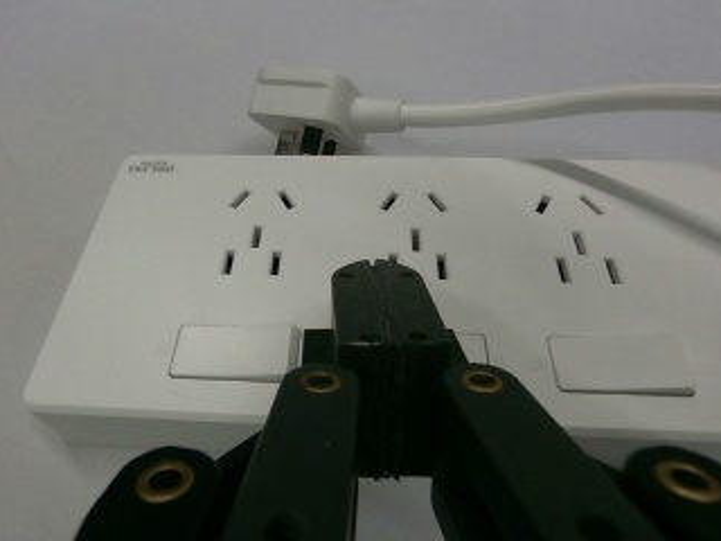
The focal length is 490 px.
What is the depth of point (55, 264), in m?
0.161
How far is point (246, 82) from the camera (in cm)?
21.8
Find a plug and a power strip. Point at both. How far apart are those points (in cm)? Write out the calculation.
Plug: at (309, 104), depth ≈ 15.5 cm
Power strip: at (613, 271), depth ≈ 12.6 cm
Offset in the image plane ≈ 9.6 cm
Depth offset = 15.5 - 12.6 = 2.9 cm
Distance = √(offset in the image plane² + depth offset²) = √(9.6² + 2.9²) = 10.0 cm
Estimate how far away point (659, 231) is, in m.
0.132
